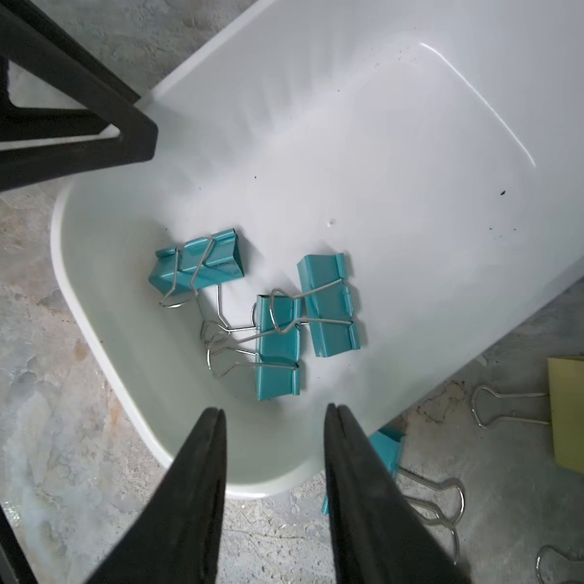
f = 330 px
Is the teal binder clip seen at <277, 347>'s width bigger than 4 cm? -> no
Estimate how far from the lens the teal binder clip seen at <277, 347> is. (Unit: cm) A rough figure will do. -> 18
